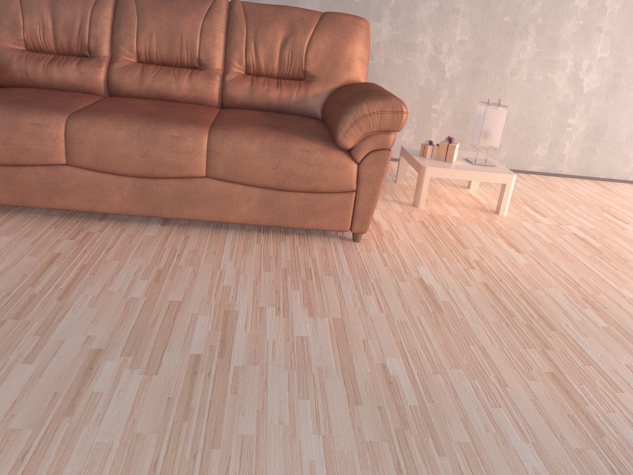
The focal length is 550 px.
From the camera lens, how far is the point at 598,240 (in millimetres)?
2890

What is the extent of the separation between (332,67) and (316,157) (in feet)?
2.58

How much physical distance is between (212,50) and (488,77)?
214cm

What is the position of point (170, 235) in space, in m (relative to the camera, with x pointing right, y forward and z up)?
(-0.62, 2.31, 0.01)

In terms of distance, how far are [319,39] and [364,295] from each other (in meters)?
1.48

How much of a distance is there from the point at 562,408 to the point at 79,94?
2.40 meters

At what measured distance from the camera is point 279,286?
1.98 m

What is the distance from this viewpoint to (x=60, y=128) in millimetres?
2176

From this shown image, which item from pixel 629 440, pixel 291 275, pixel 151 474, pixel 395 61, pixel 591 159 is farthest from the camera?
pixel 591 159

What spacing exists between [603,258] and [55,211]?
2550 millimetres

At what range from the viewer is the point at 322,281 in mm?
2065

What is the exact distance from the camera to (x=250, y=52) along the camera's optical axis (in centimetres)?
278

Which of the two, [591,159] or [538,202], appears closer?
[538,202]

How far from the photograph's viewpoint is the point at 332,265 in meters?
2.21

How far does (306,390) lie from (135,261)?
0.94 meters

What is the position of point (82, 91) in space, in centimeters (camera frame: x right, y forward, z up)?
(-115, 269, 72)

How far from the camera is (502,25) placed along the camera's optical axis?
382cm

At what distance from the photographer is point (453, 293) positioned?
209 cm

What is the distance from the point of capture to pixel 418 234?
267 centimetres

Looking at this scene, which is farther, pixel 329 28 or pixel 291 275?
pixel 329 28

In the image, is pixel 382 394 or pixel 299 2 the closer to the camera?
pixel 382 394

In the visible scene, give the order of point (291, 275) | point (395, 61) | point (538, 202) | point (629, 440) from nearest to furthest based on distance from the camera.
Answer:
point (629, 440), point (291, 275), point (538, 202), point (395, 61)

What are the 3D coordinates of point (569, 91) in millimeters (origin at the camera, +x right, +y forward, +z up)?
(1857, 4031, 1075)
